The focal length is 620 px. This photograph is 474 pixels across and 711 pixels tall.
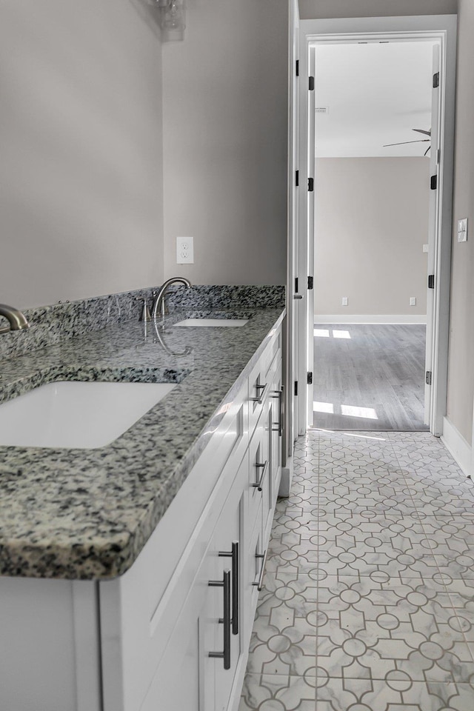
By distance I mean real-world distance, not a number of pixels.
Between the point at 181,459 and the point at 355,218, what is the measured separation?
906 centimetres

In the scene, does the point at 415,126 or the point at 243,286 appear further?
the point at 415,126

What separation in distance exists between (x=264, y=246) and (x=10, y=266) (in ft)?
4.68

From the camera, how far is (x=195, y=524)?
2.60ft

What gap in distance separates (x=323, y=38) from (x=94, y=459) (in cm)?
328

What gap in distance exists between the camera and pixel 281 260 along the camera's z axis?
2.65m

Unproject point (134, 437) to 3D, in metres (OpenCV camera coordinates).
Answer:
(-0.12, 0.09, 0.71)

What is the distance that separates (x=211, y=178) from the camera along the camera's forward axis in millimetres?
2662

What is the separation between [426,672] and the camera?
5.15 feet

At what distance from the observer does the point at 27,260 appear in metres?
1.49

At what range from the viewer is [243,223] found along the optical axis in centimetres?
267

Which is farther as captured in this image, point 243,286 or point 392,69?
point 392,69

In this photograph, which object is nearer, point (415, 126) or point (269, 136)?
point (269, 136)

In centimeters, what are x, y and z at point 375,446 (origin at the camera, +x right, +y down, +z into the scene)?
(77, 51, 346)

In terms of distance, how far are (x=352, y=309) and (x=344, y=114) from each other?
3.33 m

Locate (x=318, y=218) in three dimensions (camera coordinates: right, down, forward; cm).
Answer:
(121, -205, 926)

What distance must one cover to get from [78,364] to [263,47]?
1.91 metres

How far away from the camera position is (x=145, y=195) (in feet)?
8.02

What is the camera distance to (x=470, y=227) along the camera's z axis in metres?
3.01

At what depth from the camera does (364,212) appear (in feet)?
30.3

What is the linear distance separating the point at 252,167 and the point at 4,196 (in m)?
1.45

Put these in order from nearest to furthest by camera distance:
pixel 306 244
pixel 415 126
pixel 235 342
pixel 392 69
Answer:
pixel 235 342
pixel 306 244
pixel 392 69
pixel 415 126

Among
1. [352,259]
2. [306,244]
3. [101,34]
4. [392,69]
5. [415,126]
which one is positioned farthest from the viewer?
[352,259]
